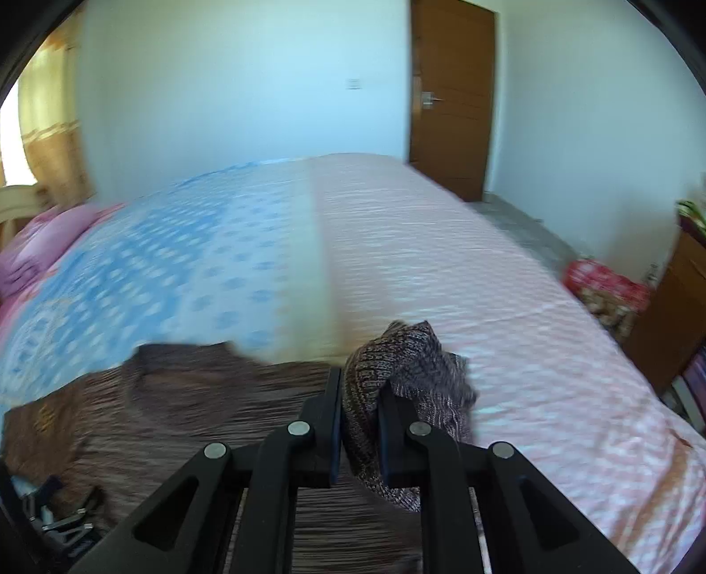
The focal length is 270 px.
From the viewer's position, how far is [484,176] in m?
2.253

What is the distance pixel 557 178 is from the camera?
1523 mm

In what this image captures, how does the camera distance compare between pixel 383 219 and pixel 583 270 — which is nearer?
pixel 383 219

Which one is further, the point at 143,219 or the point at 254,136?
the point at 254,136

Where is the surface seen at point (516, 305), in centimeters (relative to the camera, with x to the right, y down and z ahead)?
(22.4, 2.2, 32.9)

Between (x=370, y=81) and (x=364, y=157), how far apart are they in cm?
118.5

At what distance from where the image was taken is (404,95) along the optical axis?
68.94 inches

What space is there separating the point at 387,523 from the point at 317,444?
0.488ft

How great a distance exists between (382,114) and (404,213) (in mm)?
1741

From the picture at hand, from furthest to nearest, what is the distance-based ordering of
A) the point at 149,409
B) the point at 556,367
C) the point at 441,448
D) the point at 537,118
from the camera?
the point at 537,118 → the point at 556,367 → the point at 149,409 → the point at 441,448

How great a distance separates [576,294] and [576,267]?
0.696ft

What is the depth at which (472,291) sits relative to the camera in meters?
0.352

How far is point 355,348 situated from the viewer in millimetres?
286

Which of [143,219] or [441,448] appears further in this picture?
[143,219]

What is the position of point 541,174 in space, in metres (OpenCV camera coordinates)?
(1.503, -0.931, 1.679)

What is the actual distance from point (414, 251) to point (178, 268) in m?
0.415

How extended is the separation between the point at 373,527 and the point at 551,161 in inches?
92.95

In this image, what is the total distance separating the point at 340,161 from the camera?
1009 millimetres

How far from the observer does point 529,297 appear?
0.343 metres

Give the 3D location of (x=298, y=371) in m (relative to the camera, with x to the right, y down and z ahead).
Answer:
(-0.050, 0.077, 0.238)

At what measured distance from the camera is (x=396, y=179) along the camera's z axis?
79.0 centimetres

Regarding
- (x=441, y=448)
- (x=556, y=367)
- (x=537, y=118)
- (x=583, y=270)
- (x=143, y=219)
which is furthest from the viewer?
(x=537, y=118)

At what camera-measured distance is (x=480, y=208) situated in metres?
2.229
